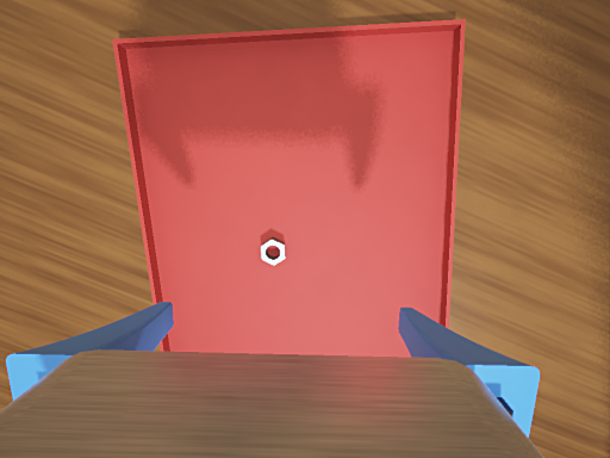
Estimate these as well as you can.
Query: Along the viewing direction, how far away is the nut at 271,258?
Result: 8.7 in or so.
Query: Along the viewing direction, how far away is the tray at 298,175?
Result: 8.4 in or so.
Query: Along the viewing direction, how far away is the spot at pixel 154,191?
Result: 8.6 in or so.
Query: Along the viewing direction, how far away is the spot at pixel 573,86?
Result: 8.0 in or so.
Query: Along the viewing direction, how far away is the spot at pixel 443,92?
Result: 7.9 in or so.
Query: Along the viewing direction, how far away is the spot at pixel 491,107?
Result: 8.1 in or so.
